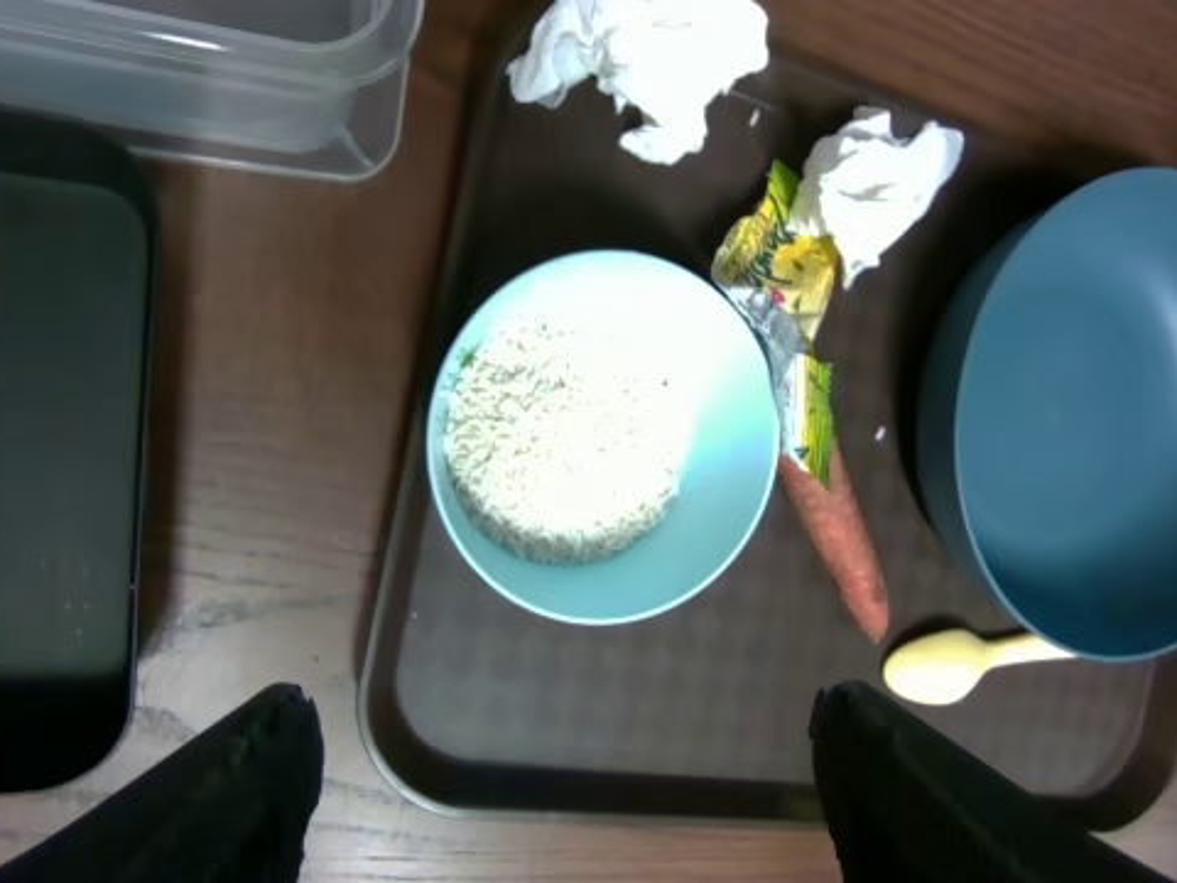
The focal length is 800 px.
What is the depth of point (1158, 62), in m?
0.374
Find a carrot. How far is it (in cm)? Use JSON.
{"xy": [825, 504], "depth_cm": 30.9}
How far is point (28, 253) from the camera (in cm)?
24.3
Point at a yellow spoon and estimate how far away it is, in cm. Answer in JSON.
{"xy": [933, 670], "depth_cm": 34.9}
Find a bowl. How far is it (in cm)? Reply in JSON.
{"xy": [616, 589], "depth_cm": 27.4}
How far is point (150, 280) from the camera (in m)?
0.252
